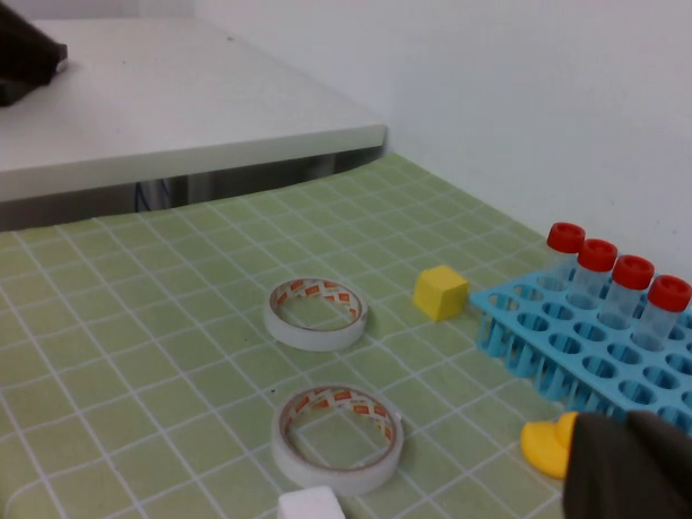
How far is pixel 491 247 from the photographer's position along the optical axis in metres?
0.787

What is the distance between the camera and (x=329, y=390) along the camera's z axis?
53.1cm

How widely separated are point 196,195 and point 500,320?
46.4 centimetres

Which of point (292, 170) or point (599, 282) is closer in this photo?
point (599, 282)

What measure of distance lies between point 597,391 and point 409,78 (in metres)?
0.546

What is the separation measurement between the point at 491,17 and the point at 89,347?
0.564 m

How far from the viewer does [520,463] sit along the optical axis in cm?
50.5

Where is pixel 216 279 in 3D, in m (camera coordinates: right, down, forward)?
(-0.127, 0.020, 0.670)

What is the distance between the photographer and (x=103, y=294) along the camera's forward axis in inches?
24.62

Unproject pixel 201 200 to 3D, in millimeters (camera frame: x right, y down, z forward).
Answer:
(-188, -77, 890)

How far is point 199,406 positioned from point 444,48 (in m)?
0.562

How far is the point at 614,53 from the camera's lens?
687mm

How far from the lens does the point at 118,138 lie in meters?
0.817

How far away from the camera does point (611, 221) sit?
73.6 centimetres

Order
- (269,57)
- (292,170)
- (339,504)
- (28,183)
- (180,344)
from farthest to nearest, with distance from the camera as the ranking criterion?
(269,57), (292,170), (28,183), (180,344), (339,504)

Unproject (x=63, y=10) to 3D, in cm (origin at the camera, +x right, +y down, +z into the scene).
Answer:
(-57.4, -50.7, 140.9)

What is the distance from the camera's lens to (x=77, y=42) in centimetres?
110.4

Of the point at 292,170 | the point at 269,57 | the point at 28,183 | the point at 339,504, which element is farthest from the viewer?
the point at 269,57

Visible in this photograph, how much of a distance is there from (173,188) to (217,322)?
307 millimetres

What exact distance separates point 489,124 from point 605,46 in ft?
0.569

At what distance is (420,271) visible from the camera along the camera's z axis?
28.43 inches

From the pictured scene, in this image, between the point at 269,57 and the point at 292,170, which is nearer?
the point at 292,170

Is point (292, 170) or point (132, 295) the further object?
point (292, 170)
